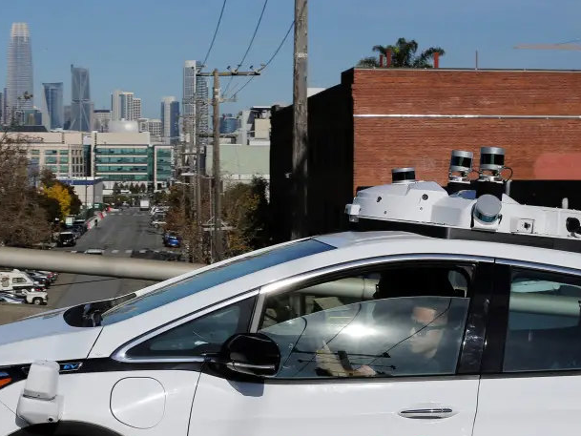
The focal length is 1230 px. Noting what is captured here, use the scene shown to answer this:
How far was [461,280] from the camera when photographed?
17.4 ft

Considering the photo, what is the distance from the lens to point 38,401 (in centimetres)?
501

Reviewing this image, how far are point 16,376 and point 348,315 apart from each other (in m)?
1.42

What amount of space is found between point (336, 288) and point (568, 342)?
1.03m

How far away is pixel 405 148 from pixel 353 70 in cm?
411

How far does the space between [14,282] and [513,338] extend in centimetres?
2014

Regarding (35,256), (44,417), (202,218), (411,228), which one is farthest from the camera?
(202,218)

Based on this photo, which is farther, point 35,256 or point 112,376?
point 35,256

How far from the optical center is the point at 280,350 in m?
5.19

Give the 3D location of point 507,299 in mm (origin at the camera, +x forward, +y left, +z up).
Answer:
(5254, -934, -349)

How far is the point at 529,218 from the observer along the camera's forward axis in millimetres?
5765

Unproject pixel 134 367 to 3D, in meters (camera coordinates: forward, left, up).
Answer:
(5.12, 0.65, -0.62)

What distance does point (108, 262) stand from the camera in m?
8.94

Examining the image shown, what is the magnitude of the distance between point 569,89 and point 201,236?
22130mm

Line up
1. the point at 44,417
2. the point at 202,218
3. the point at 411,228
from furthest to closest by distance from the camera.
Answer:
the point at 202,218 > the point at 411,228 > the point at 44,417

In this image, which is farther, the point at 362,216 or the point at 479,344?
the point at 362,216

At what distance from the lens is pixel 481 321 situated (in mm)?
5199

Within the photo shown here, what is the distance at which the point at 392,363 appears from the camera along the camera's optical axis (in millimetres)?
5172

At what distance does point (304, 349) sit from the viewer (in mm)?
5207

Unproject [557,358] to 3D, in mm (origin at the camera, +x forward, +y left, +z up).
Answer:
(5169, -1138, -596)

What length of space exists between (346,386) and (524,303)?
860 millimetres

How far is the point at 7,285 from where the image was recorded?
812 inches
